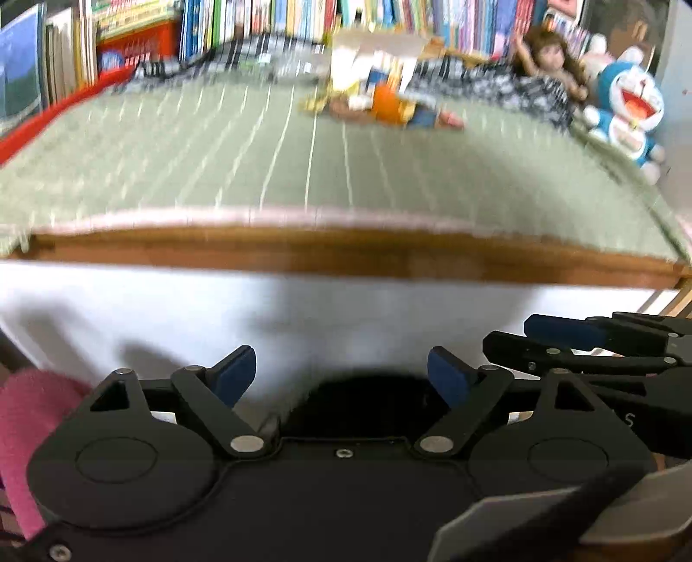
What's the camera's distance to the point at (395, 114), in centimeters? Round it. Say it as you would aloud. thirty-three centimetres
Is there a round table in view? no
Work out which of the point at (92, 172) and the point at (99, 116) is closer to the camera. the point at (92, 172)
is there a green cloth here yes
